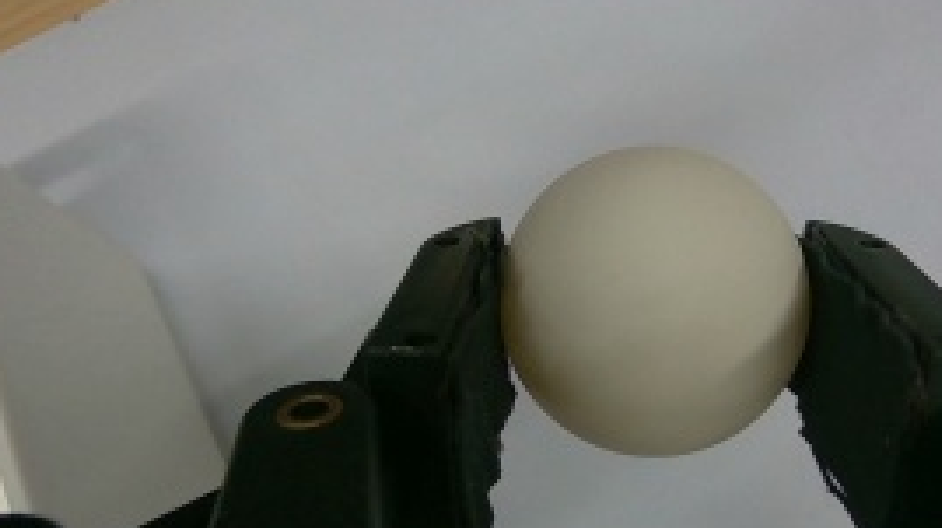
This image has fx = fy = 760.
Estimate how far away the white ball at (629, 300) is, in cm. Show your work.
True size ≈ 3.8 cm
Endpoints: (502, 300), (807, 300)
Apparent size = 807 - 502 = 305 px
Distance = focal length · true size / apparent size = 760 · 3.8 / 305 = 9.5 cm
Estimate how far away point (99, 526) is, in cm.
13.1
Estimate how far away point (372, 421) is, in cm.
7.0
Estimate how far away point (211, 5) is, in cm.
26.6
